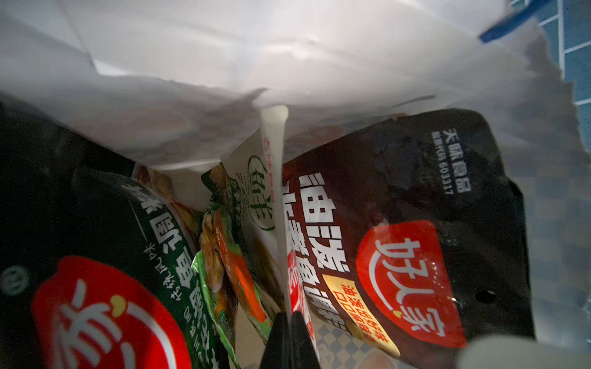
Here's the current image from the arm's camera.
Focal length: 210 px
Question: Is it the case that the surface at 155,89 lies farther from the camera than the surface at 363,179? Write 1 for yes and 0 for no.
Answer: 0

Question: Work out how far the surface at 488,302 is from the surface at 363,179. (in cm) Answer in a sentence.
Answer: The vector from the surface at 488,302 to the surface at 363,179 has a length of 7.6 centimetres.

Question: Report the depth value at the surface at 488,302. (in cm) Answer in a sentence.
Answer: The estimated depth of the surface at 488,302 from the camera is 9.4 centimetres.

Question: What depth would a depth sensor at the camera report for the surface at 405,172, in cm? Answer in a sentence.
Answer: The range from the camera to the surface at 405,172 is 9.7 centimetres.

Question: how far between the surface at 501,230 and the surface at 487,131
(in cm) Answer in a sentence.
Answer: The vector from the surface at 501,230 to the surface at 487,131 has a length of 3.9 centimetres.

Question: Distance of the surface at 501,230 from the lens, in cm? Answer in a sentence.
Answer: Along the camera's viewing axis, the surface at 501,230 is 8.6 centimetres out.

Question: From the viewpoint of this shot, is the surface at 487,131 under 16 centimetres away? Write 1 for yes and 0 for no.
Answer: 1

